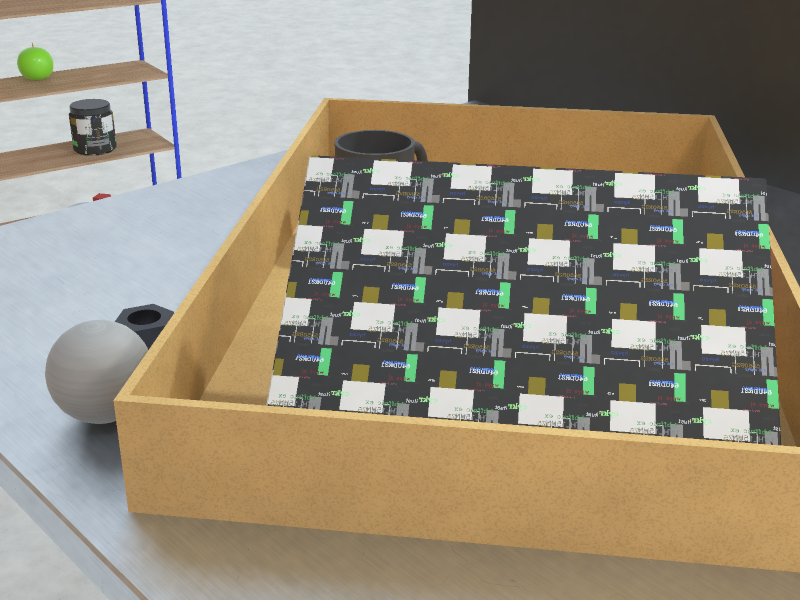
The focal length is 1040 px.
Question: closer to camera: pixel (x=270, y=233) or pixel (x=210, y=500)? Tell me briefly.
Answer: Looks like pixel (x=210, y=500).

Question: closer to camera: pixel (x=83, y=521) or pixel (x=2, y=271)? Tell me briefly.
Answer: Looks like pixel (x=83, y=521).

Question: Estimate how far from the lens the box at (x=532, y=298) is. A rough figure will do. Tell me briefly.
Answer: Around 24 inches.

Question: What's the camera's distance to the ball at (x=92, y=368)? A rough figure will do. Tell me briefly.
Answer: The ball at (x=92, y=368) sits about 25 inches away.

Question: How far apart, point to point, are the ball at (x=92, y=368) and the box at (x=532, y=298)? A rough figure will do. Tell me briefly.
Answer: approx 11 inches

